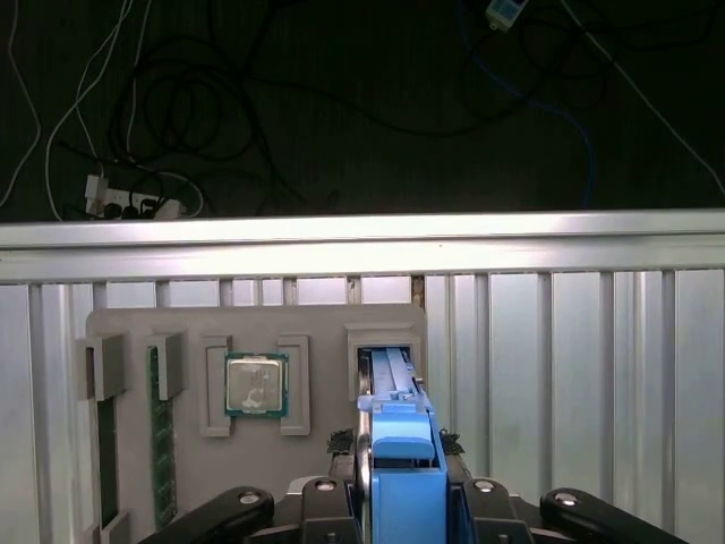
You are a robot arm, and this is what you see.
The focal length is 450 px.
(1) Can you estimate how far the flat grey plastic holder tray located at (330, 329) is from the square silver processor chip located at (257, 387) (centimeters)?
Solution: Roughly 5.3 cm in a straight line.
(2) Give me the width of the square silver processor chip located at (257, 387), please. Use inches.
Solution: Around 1.4 in across.
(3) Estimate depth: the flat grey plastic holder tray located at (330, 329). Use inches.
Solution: Around 10.6 in.
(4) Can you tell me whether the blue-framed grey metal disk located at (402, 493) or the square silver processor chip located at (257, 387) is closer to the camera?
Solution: It looks like the blue-framed grey metal disk is nearer.
